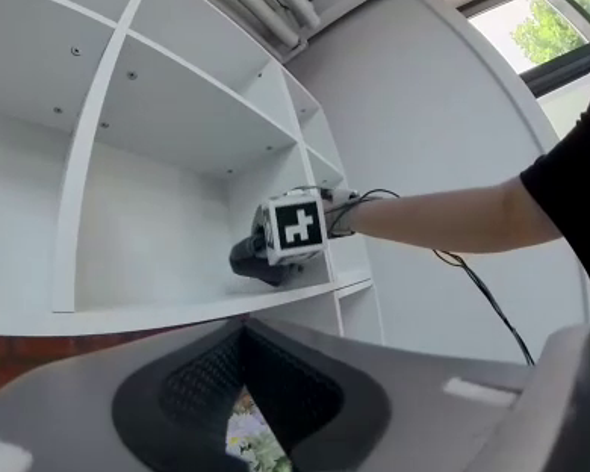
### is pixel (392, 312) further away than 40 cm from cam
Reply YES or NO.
YES

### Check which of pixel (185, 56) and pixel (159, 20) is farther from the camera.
pixel (185, 56)

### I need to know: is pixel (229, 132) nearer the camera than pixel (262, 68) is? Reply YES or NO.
YES

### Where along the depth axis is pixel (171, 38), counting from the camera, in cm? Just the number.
39.3

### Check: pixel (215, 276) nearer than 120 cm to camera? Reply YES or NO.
YES

